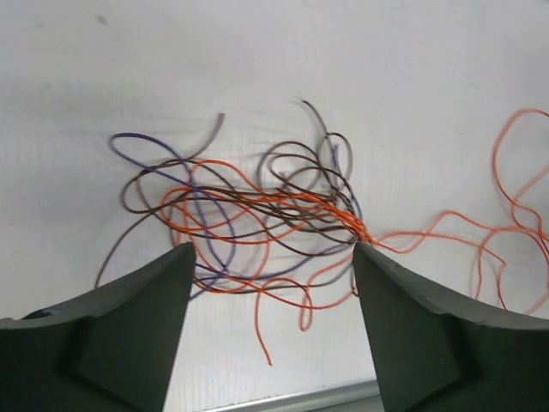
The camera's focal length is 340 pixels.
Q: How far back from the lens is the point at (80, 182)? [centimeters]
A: 21.0 centimeters
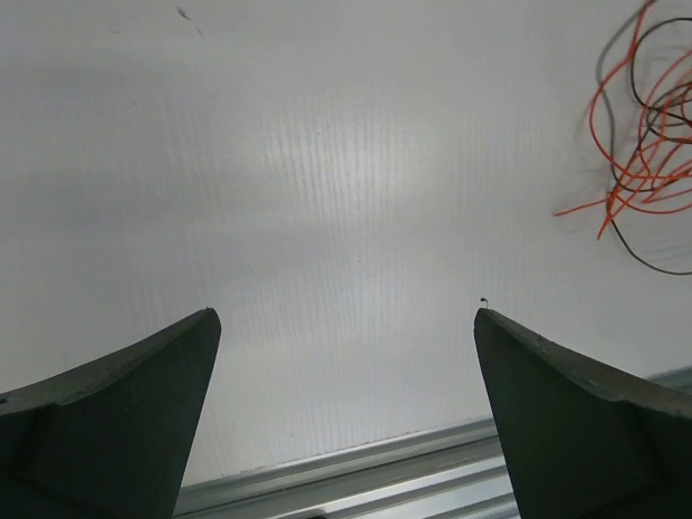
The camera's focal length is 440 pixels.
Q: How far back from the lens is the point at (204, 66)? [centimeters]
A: 22.4 centimeters
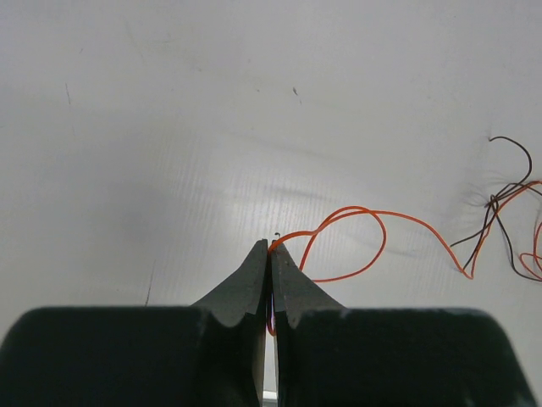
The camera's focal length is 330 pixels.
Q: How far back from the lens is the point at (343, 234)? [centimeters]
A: 30.8 centimeters
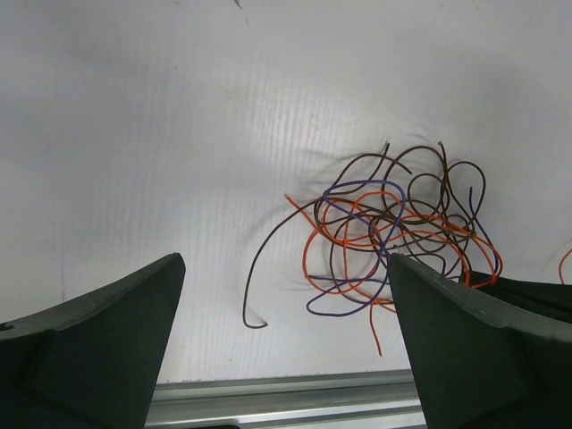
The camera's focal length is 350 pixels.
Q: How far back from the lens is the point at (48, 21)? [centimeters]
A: 18.1 centimeters
